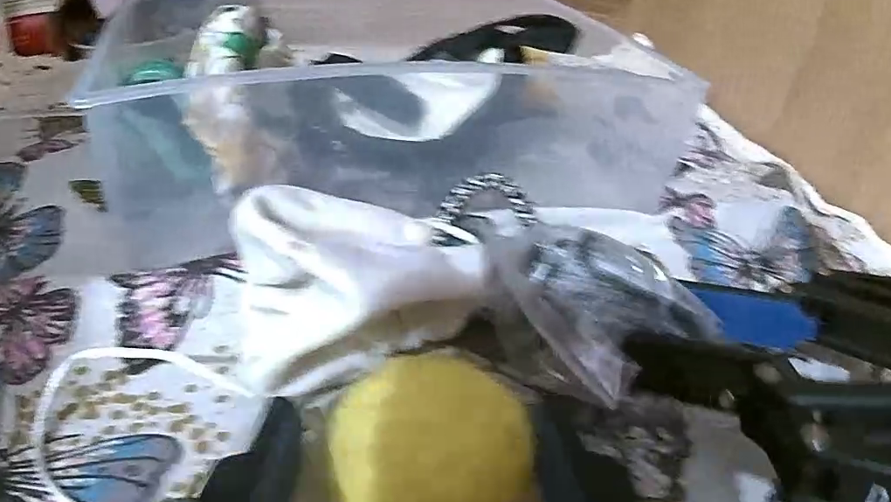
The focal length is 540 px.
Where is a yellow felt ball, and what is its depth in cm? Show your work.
Location: (429, 444)
Edges: (328, 456), (532, 456)
Size in pixels = 532 - 328 = 204 px
True size ≈ 4.3 cm
Distance from the camera = focal length * true size / size in pixels = 540 * 4.3 / 204 = 11.4 cm
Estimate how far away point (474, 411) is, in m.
0.110
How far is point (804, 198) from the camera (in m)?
0.311
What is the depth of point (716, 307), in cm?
16.3
